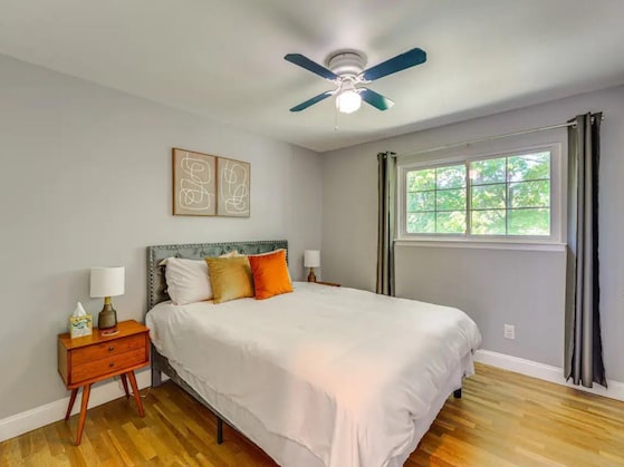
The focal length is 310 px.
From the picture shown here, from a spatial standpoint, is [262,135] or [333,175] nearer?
[262,135]

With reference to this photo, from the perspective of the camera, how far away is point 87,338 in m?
2.13

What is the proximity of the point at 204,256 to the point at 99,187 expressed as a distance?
3.35ft

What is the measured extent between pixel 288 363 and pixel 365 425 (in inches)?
18.1

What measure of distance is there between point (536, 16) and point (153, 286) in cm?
314

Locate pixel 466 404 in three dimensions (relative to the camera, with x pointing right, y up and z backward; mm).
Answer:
(1154, -1277, -2295)

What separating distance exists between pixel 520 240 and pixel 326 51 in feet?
7.62

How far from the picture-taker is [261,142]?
11.8 feet

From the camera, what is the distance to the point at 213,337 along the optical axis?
6.46ft

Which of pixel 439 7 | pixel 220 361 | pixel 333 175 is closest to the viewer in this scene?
pixel 439 7

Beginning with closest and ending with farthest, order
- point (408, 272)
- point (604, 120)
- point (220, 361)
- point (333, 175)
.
point (220, 361)
point (604, 120)
point (408, 272)
point (333, 175)

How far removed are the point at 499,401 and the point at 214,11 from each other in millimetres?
3130

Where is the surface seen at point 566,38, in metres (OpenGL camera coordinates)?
(1.46, 1.12, -1.73)

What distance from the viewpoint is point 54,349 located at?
2214mm

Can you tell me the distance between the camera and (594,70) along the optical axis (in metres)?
2.08

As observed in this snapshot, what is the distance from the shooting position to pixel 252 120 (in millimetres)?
3140

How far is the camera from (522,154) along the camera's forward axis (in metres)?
2.76

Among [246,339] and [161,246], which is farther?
[161,246]

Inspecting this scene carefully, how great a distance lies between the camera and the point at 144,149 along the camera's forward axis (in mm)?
2661

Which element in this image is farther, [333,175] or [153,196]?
[333,175]

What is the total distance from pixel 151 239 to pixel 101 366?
1.03 m

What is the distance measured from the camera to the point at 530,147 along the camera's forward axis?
8.83 feet

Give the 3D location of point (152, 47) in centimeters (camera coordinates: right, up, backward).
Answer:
(-95, 111, -190)
